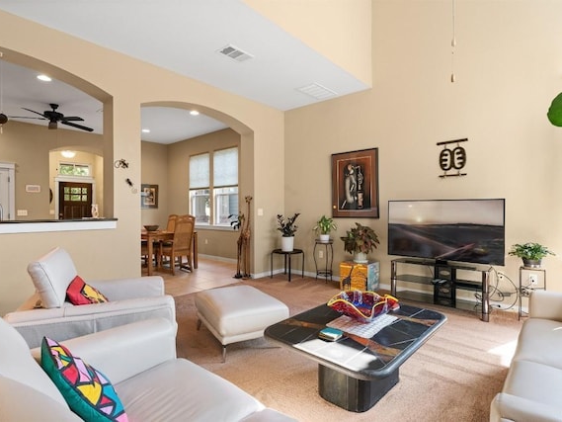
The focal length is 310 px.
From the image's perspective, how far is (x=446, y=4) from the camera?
13.3ft

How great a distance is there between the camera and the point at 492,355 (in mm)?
2579

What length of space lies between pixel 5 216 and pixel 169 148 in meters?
4.07

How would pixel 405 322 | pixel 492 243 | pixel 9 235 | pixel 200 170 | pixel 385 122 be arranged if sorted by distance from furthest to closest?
pixel 200 170, pixel 385 122, pixel 492 243, pixel 9 235, pixel 405 322

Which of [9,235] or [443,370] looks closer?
[443,370]

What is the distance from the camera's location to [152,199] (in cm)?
850

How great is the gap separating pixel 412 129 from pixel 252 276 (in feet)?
11.0

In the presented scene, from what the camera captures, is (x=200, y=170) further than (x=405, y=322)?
Yes

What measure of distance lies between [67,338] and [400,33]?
5126mm

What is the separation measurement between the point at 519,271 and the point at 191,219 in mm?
4917

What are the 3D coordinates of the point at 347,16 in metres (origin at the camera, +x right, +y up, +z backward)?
(0.88, 2.60, -4.19)

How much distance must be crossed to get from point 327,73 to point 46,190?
21.0 ft

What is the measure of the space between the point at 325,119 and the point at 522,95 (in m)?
2.58

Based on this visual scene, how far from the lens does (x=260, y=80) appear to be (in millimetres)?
4387

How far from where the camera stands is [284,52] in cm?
361

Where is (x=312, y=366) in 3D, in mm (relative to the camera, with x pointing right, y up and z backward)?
(237, -1178, -2366)

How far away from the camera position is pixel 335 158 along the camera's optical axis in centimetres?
511

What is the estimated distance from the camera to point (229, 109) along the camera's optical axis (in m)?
4.85

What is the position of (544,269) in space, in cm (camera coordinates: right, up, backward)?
(284, -63, -346)

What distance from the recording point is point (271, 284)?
4.86 m

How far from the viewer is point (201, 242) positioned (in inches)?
302

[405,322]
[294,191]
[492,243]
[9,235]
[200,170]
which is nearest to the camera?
[405,322]

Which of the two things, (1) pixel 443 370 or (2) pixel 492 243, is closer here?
(1) pixel 443 370
